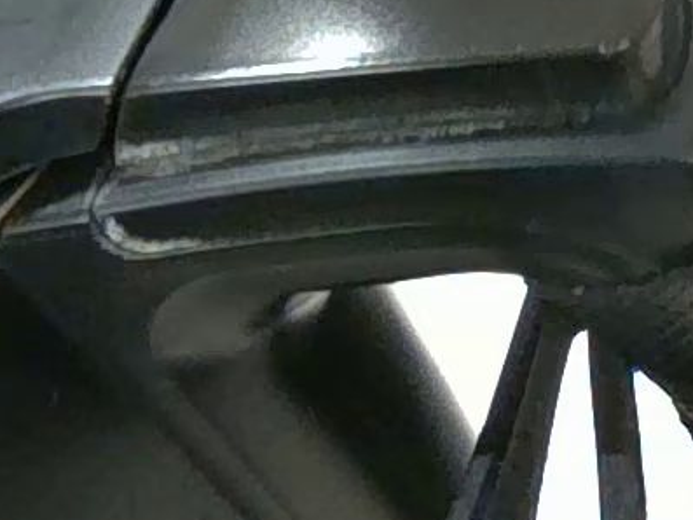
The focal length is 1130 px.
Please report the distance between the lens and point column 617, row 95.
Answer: 8.8 cm
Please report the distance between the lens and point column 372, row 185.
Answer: 9.1 cm
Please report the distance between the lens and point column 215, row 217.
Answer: 9.3 cm
